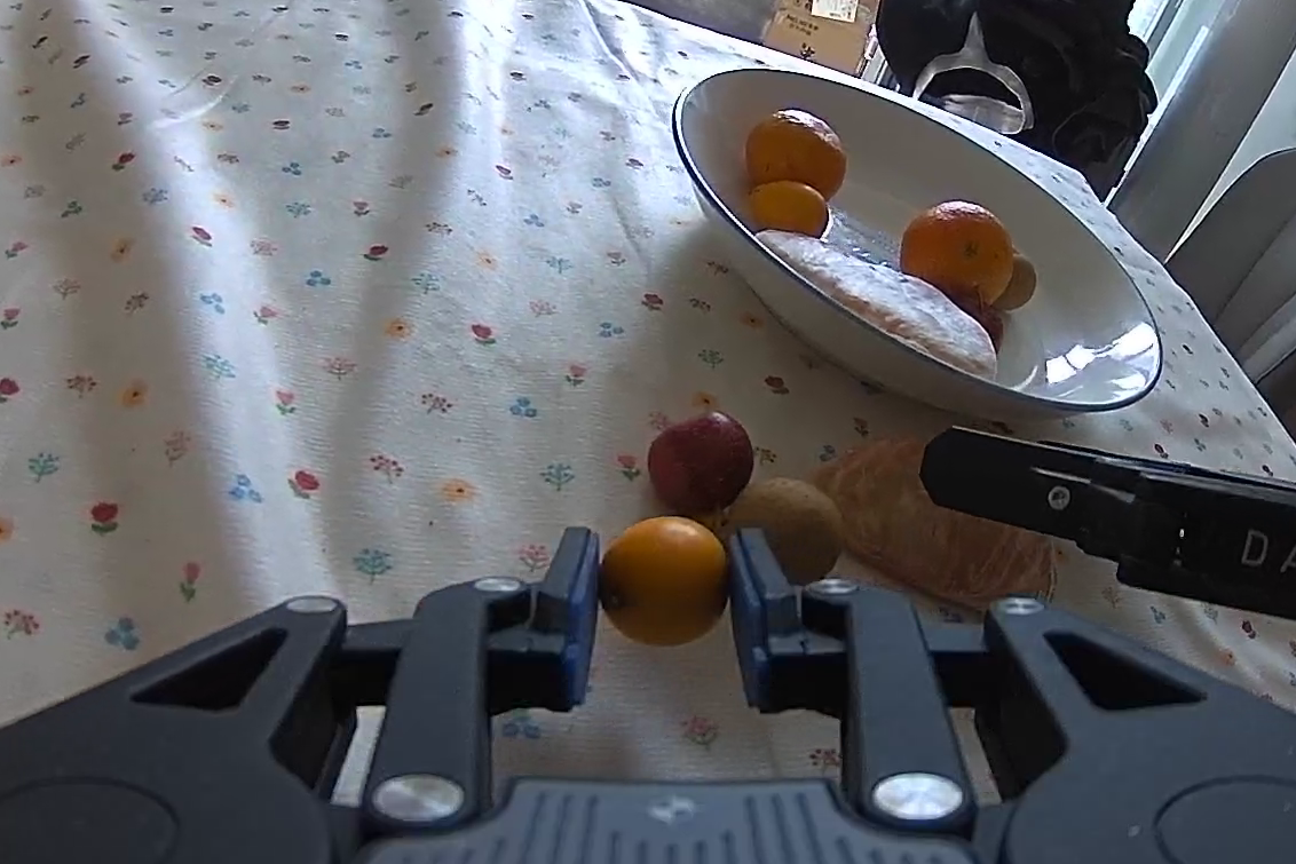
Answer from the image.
> If someone slid the white oval bowl @ (1081,345) over to the small orange @ (789,149), would it travel up or down in the frame?
up
> To be horizontally centred in the wrist-camera photo, does the white oval bowl @ (1081,345) need to move right or left?
left
> Getting the small orange @ (789,149) to the white oval bowl @ (1081,345) means moving it which way on screen, right or left?
right
